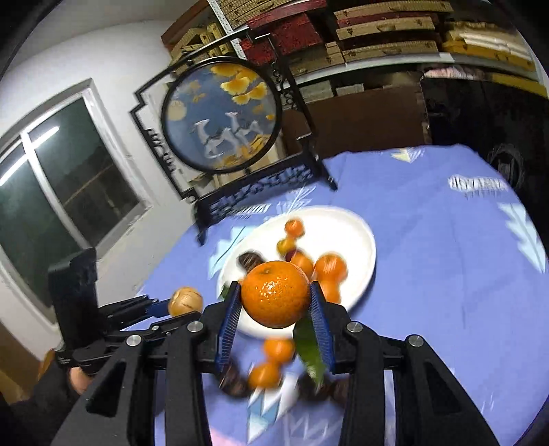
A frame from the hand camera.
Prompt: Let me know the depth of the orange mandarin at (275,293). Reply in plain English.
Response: Around 0.109 metres.

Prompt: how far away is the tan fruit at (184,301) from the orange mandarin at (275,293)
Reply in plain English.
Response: About 0.123 metres, straight-line.

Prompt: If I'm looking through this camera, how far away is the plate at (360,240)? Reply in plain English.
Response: It's about 0.305 metres away.

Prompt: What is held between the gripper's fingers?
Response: It is a round orange fruit that looks like a mandarin.

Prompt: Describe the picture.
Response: A black gripper holds an orange fruit above a table with a blue patterned cloth, where a white plate and more fruit sit in front of a round decorative piece in a black frame and a stack of boxes.

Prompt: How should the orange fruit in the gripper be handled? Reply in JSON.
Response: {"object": "orange fruit", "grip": "gentle, from both sides", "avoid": "squeezing hard or dropping it", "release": "lower it onto a surface before opening the fingers"}

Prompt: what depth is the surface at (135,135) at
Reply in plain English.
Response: 1.079 metres from the camera.

